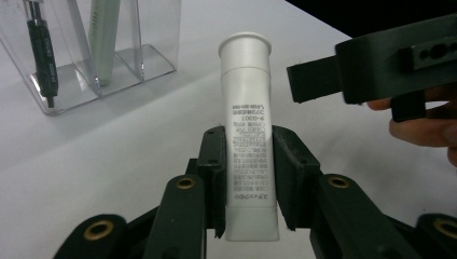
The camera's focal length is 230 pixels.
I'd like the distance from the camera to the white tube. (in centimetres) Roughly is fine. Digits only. 8
